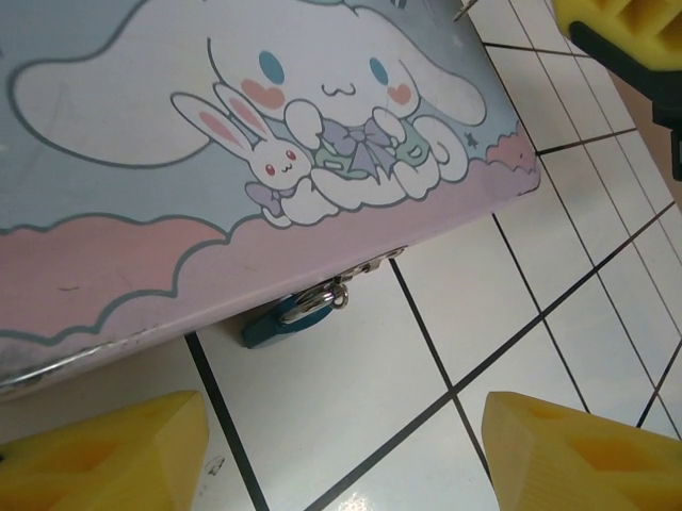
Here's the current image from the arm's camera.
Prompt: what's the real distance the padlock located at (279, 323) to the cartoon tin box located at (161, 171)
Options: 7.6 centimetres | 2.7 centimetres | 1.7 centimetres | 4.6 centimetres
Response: 7.6 centimetres

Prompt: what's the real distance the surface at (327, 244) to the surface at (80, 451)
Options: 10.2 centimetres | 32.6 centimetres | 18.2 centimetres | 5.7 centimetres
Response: 5.7 centimetres

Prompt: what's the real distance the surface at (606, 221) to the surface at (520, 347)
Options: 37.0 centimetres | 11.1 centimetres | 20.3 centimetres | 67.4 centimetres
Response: 20.3 centimetres

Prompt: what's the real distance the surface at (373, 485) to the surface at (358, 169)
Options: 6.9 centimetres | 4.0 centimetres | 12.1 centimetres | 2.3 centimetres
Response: 12.1 centimetres

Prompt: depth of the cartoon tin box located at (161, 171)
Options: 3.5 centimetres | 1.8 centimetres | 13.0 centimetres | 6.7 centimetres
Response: 6.7 centimetres

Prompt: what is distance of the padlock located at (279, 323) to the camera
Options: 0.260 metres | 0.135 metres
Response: 0.135 metres

